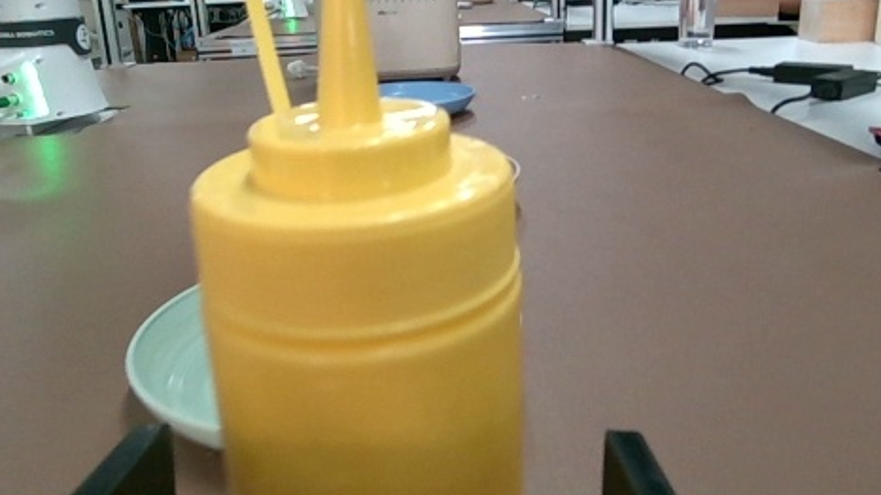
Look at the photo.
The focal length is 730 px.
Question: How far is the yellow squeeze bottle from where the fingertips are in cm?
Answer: 7.0 centimeters

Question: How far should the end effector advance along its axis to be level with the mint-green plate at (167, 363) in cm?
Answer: 19.8 centimeters

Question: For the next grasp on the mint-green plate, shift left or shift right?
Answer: left

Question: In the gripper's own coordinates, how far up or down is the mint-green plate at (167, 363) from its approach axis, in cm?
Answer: down: 5.6 centimeters

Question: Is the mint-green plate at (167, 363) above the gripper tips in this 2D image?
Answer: yes

